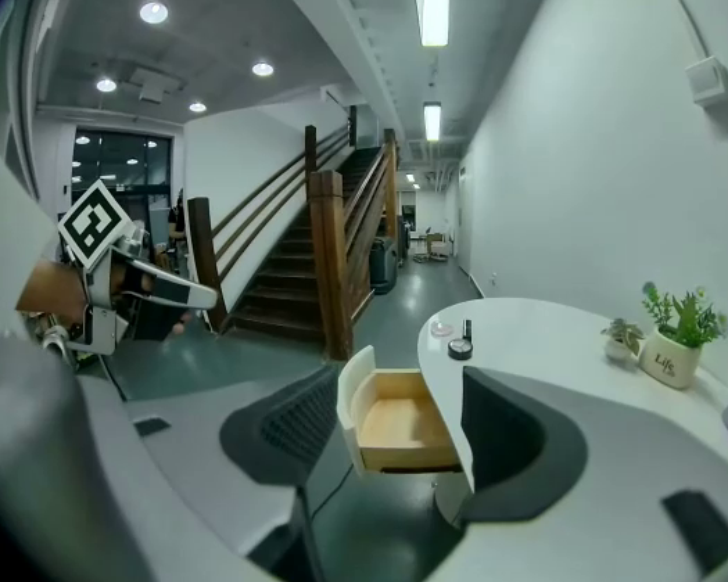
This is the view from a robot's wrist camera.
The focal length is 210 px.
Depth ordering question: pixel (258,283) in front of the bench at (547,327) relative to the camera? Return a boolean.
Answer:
false
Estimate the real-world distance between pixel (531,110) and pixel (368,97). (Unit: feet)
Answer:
6.2 ft
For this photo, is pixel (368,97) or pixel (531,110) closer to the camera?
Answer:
pixel (531,110)
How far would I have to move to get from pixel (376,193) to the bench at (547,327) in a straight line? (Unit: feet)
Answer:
7.9 ft
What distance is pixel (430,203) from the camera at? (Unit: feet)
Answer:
15.0 ft
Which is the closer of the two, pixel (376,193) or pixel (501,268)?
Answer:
pixel (501,268)
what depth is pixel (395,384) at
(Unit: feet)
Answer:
1.8 ft
